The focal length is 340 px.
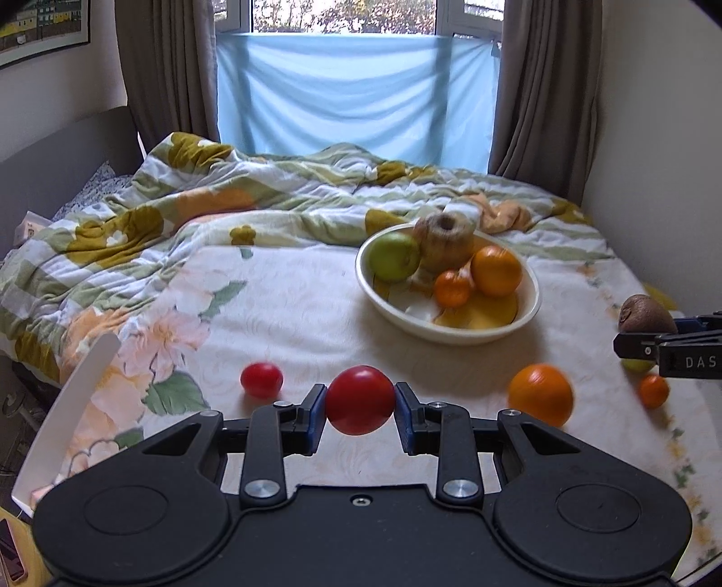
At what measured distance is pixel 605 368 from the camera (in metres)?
0.28

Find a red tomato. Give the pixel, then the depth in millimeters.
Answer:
(359,399), 125 millimeters

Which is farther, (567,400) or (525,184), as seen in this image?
(525,184)

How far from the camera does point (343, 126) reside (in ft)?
4.50

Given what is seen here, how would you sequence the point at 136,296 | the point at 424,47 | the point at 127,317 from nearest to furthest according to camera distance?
1. the point at 127,317
2. the point at 136,296
3. the point at 424,47

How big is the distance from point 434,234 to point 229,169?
0.80m

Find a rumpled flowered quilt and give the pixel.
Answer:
(270, 203)

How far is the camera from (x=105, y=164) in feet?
3.35

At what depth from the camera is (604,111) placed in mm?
887

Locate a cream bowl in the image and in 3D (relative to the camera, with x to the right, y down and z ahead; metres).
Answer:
(528,311), at (0.163, -0.004, 0.302)

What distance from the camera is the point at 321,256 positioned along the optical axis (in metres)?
0.41

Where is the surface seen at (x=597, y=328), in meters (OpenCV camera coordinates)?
(0.276, 0.015, 0.324)

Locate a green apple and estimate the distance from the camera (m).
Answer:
[392,256], 0.337 m

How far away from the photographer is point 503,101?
3.613ft

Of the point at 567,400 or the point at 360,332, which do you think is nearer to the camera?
the point at 567,400

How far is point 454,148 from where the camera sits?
1401mm

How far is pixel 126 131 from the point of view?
1.12m

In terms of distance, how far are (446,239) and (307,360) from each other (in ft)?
0.61

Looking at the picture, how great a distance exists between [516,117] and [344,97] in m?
0.76

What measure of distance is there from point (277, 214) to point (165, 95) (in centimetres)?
101.8

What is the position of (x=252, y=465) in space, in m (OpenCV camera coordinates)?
(-0.025, 0.034, 0.069)
